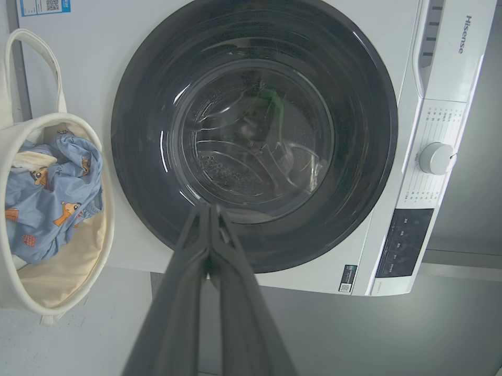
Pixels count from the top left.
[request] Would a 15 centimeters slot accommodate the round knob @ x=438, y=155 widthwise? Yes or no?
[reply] yes
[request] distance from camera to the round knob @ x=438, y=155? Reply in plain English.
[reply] The range from the camera to the round knob @ x=438, y=155 is 45.0 centimeters.
